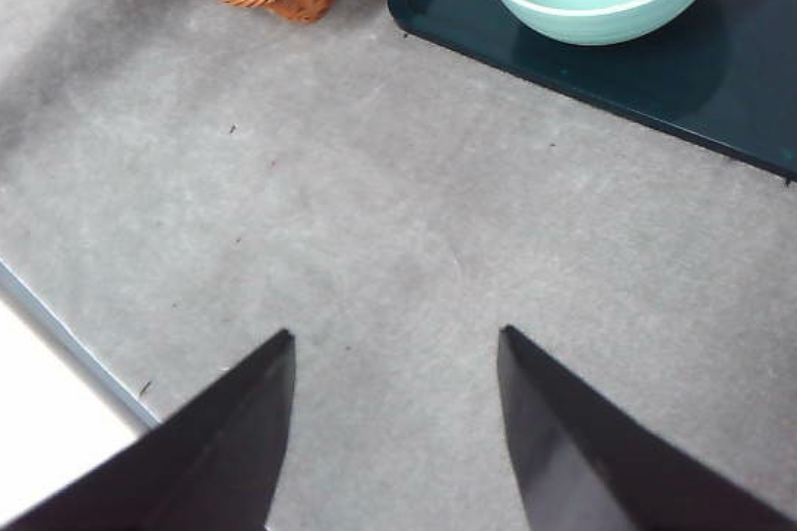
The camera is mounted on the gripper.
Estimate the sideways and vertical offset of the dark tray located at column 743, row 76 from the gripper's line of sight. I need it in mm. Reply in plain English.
Getting the TCP in line with the dark tray located at column 743, row 76 takes 162 mm right and 10 mm up.

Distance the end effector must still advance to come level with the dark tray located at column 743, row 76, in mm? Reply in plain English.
Ignoring sideways offset, the dark tray located at column 743, row 76 is ahead of the fingertips along the tool axis by 202 mm.

